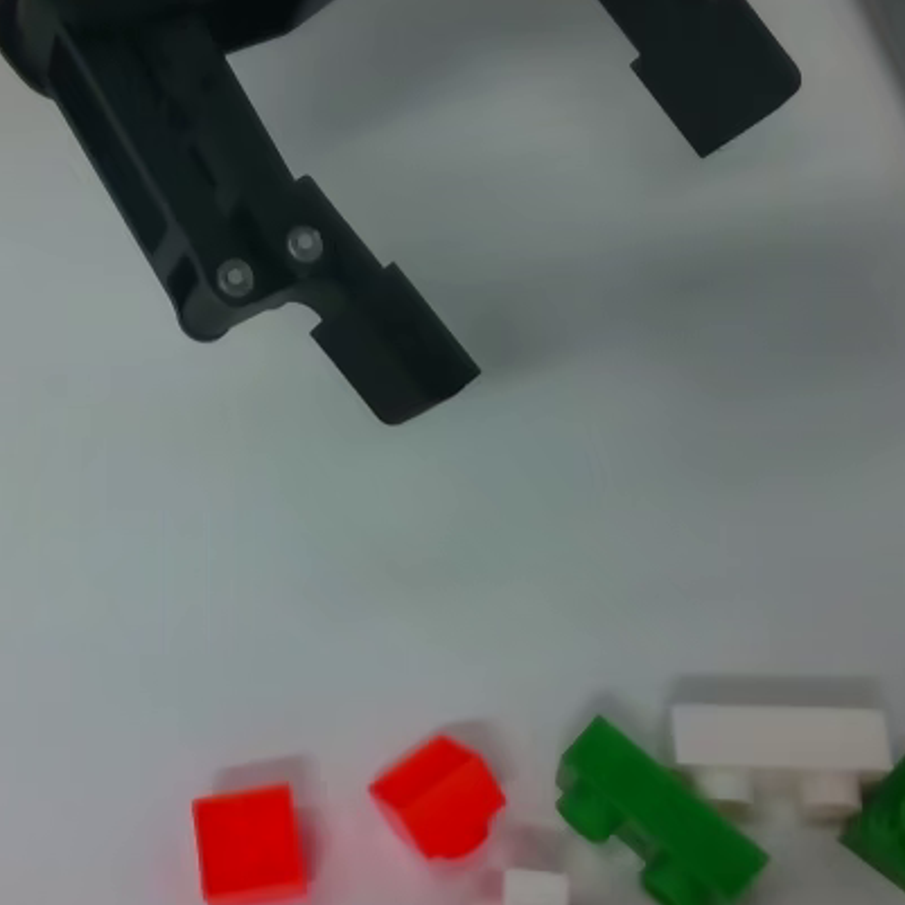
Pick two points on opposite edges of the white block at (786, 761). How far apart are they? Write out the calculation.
Actual size ≈ 3.1 cm
Endpoints: (677, 758), (891, 764)
Size in the image = √((891 − 677)² + (764 − 758)²) = 214 px
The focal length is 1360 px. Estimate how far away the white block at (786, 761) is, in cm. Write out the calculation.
Distance from the camera = focal length × actual size / size in the image = 1360 × 3.1 / 214 = 19.7 cm
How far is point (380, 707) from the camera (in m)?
0.228
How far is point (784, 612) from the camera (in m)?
0.230
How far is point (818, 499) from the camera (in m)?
0.238
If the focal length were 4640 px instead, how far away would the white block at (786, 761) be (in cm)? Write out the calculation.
Distance from the camera = focal length × actual size / size in the image = 4640 × 3.1 / 214 = 67.2 cm
